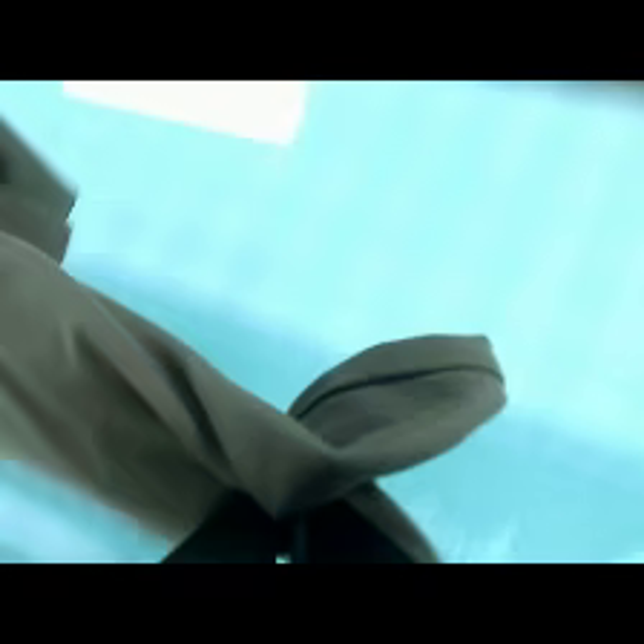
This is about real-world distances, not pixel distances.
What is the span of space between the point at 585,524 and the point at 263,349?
0.977ft

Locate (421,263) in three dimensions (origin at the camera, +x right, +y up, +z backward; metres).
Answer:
(0.124, 0.083, -0.577)

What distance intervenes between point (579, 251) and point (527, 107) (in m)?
0.135

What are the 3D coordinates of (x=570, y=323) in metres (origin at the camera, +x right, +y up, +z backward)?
(0.239, 0.028, -0.541)

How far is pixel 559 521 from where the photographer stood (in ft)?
1.688

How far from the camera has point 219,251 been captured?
0.622m

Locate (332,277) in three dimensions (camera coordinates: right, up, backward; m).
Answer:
(0.047, 0.072, -0.593)

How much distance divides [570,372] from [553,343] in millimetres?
27

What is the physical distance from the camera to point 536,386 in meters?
0.539

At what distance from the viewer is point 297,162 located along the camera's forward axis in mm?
619

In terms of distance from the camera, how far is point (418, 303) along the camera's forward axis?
1.873ft

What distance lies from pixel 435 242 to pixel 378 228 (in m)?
0.052

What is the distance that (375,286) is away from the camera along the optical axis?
0.582 meters

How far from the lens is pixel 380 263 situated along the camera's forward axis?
0.585 m

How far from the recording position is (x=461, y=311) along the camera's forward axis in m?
0.561

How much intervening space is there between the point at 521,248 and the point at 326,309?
0.173 meters

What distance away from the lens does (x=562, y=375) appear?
536 millimetres

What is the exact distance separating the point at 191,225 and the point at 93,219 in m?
0.106
